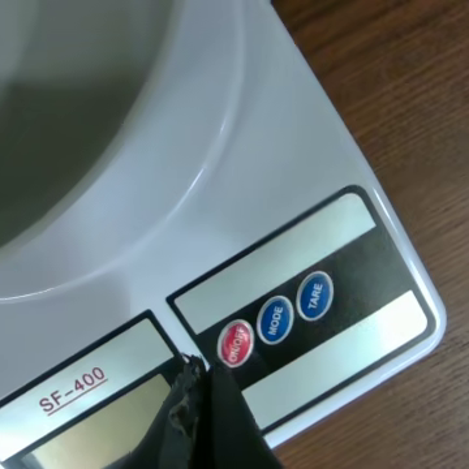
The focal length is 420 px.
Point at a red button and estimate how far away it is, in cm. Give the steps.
Position in the image: (235, 341)
Edge pixels: (218, 343), (253, 343)
Size in pixels = 253 - 218 = 35 px
Real size ~ 1.1 cm
Depth = focal length * real size / size in pixels = 420 * 1.1 / 35 = 13.2 cm
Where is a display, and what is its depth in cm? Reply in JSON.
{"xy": [97, 437], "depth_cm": 13.3}
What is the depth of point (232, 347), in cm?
13.2
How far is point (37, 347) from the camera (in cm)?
12.9
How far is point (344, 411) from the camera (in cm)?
15.1
